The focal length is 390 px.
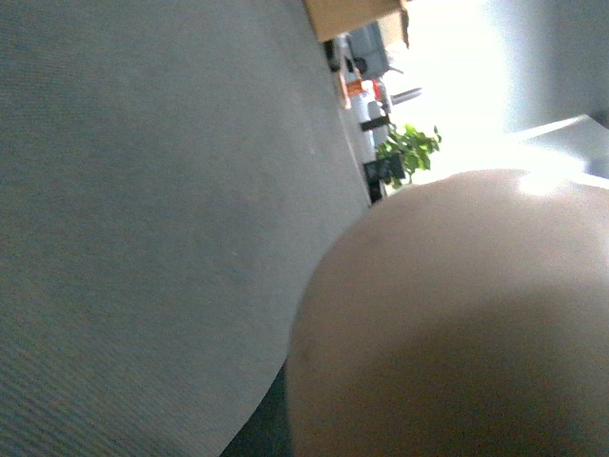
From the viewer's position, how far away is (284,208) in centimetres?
46.2

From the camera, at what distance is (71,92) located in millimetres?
189

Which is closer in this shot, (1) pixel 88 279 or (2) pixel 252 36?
(1) pixel 88 279

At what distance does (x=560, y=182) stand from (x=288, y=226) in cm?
39.5

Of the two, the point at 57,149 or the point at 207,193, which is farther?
the point at 207,193

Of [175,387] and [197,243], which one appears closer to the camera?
[175,387]

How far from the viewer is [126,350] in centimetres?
18.1

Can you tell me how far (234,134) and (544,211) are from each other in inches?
13.53

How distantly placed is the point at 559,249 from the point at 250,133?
38.8cm

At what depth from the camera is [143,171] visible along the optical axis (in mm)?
225

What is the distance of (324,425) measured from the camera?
68 mm

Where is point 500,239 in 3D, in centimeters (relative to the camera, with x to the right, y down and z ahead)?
(3.1, 0.0, 6.3)

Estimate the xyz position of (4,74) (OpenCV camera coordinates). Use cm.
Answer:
(-12.9, -6.8, 15.9)

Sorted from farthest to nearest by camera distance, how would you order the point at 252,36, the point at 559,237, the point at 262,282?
the point at 252,36 > the point at 262,282 > the point at 559,237

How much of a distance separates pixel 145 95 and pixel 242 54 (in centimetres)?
24.3

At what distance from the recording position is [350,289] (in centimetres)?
7.2

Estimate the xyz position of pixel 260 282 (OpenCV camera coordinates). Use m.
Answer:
(-0.048, 0.040, 0.343)

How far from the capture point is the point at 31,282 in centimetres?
14.7

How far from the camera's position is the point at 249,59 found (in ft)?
1.563

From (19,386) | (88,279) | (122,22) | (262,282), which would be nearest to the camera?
(19,386)

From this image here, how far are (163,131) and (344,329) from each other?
23.1 centimetres

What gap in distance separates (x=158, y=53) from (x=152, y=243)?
149mm

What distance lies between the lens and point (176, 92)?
0.285m
